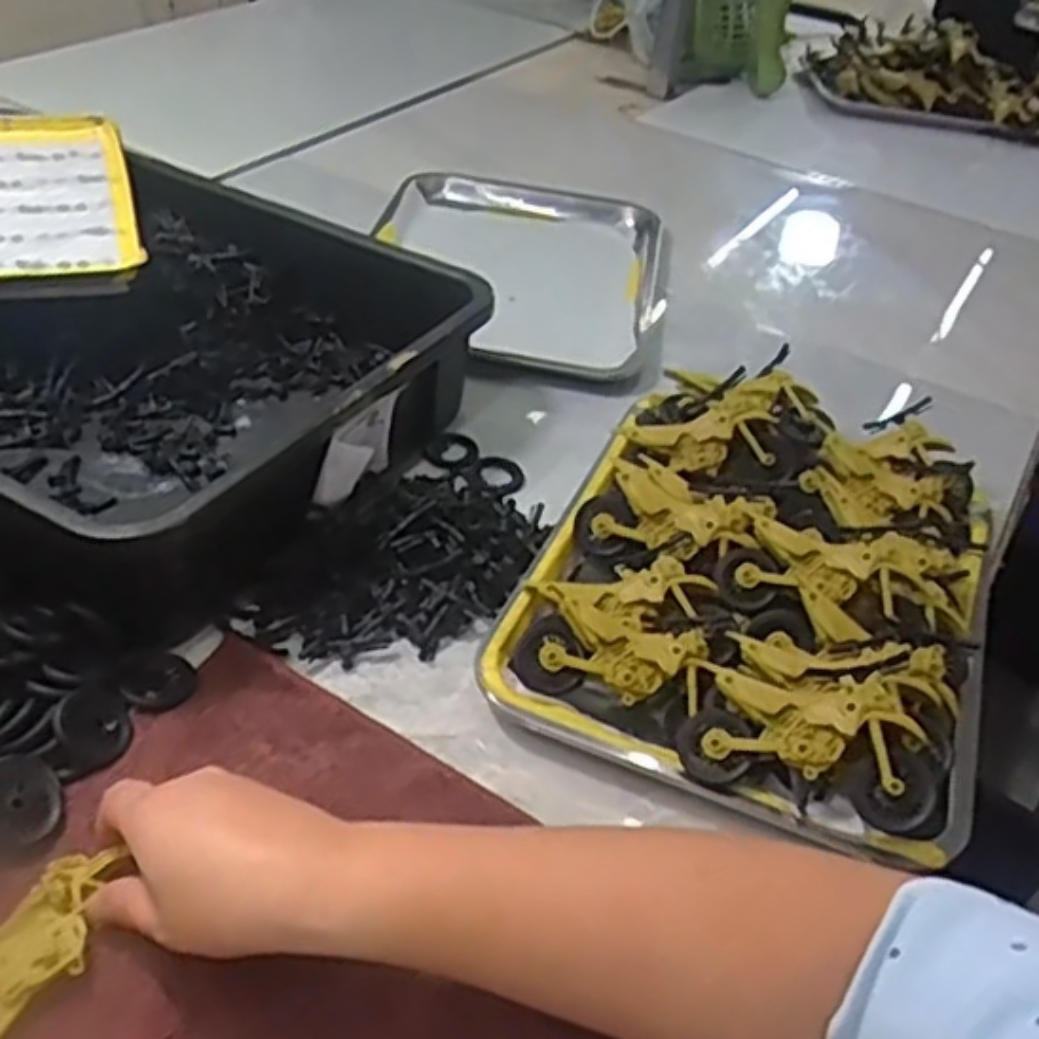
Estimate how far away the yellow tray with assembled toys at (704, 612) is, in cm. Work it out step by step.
Endpoints: (489, 634), (973, 825)
Physical span ≈ 31.0 cm
Span in pixels = √((973 - 489)² + (825 - 634)²) = 520 px
Focal length ≈ 1050 px
Distance = focal length · physical span / span in pixels = 1050 · 31.0 / 520 = 62.6 cm
